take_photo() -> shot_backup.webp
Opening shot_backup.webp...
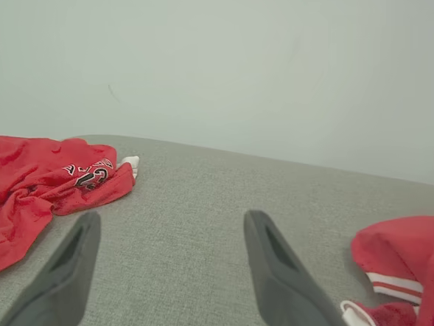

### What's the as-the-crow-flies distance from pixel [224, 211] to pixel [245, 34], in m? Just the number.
0.38

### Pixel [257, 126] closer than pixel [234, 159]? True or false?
False.

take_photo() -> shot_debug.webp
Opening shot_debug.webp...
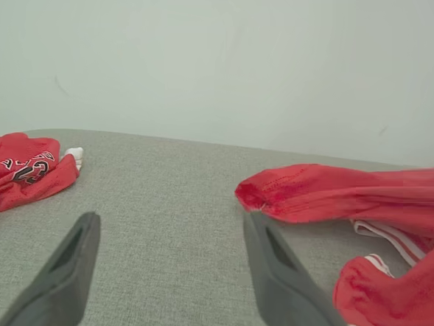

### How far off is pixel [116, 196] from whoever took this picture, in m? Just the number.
0.33

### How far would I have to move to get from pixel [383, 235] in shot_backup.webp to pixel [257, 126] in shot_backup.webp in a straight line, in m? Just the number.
0.41

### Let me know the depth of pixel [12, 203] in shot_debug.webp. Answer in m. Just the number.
0.30

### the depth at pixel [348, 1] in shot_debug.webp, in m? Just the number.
0.60

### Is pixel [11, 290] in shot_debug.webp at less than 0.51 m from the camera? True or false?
True.

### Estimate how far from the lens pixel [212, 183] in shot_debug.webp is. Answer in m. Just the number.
0.37

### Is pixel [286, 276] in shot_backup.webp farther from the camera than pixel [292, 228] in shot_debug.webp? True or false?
False.

